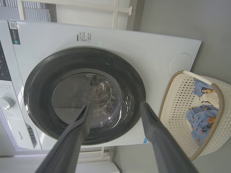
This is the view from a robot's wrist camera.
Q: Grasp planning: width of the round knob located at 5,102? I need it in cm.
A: approx. 5.1cm
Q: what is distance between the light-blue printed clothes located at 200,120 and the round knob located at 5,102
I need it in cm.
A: approx. 68.8cm
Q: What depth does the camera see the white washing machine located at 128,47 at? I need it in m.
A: approx. 0.417m
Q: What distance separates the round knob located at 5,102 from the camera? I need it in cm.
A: approx. 43.2cm
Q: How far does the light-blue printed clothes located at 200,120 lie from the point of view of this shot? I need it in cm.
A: approx. 39.0cm
